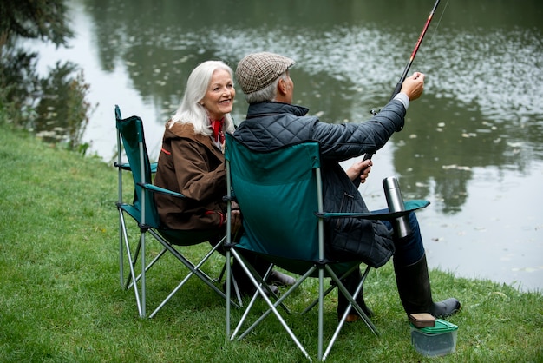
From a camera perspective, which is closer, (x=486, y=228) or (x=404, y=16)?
(x=486, y=228)

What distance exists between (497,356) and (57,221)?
3.23 m

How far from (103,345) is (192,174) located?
2.80ft

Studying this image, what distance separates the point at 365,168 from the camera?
137 inches

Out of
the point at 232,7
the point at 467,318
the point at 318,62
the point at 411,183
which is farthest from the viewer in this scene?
the point at 232,7

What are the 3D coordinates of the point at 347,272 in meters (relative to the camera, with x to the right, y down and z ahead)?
(0.32, 0.38, 3.24)

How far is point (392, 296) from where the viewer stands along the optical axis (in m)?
4.09

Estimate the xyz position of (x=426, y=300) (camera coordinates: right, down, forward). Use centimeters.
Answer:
(70, 54, 353)

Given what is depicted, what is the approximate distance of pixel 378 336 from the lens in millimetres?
3455

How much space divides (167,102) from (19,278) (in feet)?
27.2

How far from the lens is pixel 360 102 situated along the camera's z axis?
11828 millimetres

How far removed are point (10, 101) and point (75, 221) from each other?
7.53m

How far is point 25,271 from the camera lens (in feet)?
13.9

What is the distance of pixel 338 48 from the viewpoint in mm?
17031

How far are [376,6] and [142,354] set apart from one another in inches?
841

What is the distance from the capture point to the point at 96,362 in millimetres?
3166

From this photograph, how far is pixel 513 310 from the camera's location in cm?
390

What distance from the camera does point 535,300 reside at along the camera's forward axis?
4.16m

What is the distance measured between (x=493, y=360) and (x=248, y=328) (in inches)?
40.3

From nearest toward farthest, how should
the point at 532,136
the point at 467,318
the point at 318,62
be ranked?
1. the point at 467,318
2. the point at 532,136
3. the point at 318,62

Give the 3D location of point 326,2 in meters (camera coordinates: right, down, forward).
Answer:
(1.83, -5.96, 25.89)

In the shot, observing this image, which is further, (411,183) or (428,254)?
(411,183)
